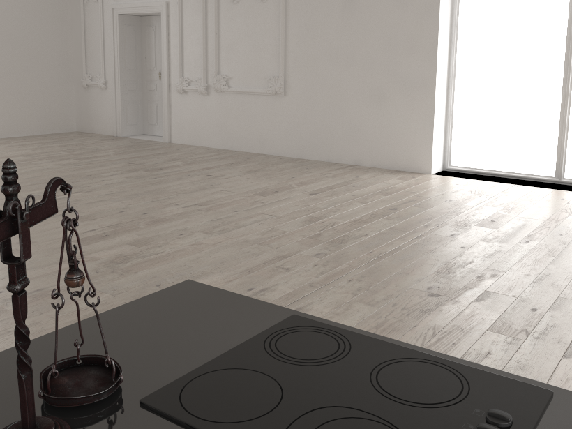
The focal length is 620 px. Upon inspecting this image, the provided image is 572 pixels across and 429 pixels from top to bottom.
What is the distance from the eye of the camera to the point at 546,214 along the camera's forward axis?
21.1ft

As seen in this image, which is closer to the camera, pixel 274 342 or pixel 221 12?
pixel 274 342

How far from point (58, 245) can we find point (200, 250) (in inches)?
46.5

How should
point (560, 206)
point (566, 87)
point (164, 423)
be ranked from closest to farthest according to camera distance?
point (164, 423) → point (560, 206) → point (566, 87)

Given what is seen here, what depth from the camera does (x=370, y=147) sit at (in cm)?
914

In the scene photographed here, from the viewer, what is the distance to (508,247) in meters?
5.27

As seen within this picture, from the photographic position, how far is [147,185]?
7.67 m

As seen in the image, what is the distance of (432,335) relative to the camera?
11.7 ft

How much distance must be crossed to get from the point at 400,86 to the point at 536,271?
15.1 ft

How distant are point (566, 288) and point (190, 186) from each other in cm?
463

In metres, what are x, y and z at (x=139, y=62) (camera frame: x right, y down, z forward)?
(-3.00, -3.11, 12.45)

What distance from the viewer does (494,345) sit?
3.46 metres

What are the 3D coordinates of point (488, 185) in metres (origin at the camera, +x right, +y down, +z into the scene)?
(2.62, -0.38, 7.94)

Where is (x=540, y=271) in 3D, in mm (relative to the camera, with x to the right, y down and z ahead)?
(1921, 424, 4677)

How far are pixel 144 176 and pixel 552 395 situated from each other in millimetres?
7483

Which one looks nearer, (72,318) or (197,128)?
(72,318)

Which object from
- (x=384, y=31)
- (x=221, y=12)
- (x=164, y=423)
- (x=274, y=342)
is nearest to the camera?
(x=164, y=423)

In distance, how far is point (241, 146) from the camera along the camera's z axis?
418 inches

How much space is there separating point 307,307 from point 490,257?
186 cm

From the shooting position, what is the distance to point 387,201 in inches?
273

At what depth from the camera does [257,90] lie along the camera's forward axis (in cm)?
1013

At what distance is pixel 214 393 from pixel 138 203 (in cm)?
570

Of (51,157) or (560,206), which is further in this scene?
(51,157)
